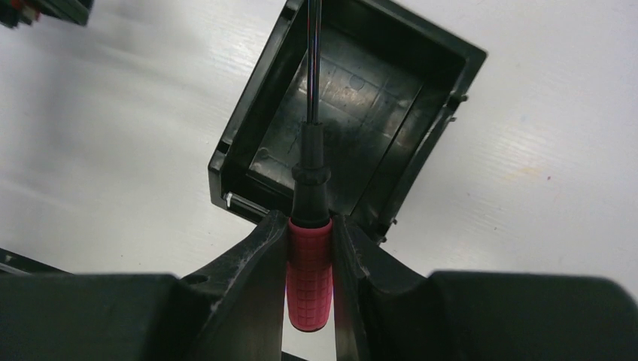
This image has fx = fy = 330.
How far away does the white table at pixel (x=113, y=150) sit from the point where this was shot, in centimeters? Just the number.
Answer: 27.7
Camera distance of pixel (x=323, y=181), in centimeters? Just the number.
Answer: 12.6
please estimate depth for pixel (x=469, y=198)
I need it in centimeters. Just the number.
Answer: 27.5
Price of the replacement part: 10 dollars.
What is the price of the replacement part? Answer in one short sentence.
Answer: The replacement part costs 10 dollars.
Tell me the distance from the viewpoint to the bin at pixel (x=248, y=112). I need it in centimeters. Just the number.
Answer: 19.4
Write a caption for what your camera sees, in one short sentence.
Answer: A screwdriver with a red and black handle is held over a black tray on a white surface.
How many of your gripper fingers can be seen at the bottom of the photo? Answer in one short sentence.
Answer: Two of the gripper fingers can be seen.
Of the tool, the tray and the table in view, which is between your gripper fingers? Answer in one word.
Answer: Tool
